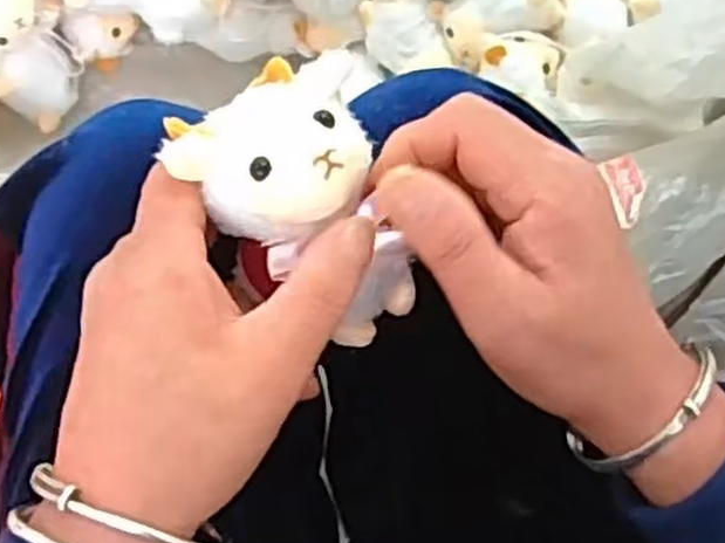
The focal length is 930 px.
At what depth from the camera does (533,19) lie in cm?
71.7

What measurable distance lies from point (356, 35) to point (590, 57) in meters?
0.196

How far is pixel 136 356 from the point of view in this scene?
11.37 inches

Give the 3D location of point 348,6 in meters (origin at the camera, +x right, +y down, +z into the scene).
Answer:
(-0.011, -0.214, 0.748)

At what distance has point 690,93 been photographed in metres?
0.564

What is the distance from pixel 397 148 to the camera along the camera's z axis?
31.9 cm

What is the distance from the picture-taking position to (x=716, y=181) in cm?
62.0

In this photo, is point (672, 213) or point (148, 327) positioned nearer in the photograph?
point (148, 327)

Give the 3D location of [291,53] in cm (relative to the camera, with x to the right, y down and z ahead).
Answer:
(-6.1, -18.7, 79.6)

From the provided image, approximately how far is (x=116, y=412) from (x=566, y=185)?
161mm

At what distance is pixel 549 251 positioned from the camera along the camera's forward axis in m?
0.298

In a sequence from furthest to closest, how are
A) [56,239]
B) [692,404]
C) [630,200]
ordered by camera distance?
[630,200] → [56,239] → [692,404]

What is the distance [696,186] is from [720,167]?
0.87 inches

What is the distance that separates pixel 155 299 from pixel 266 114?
0.245 feet

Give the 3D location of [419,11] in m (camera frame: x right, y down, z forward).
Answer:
(0.046, -0.208, 0.741)

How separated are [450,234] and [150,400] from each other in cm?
10.7

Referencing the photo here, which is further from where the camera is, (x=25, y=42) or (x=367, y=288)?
(x=25, y=42)

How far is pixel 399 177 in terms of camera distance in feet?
0.965

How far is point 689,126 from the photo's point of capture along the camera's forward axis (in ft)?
2.119

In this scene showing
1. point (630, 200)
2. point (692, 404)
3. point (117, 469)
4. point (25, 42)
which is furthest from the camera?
point (25, 42)

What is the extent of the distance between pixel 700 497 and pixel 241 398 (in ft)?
0.533

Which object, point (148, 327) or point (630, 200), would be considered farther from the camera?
point (630, 200)

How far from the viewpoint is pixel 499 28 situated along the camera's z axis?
0.722m
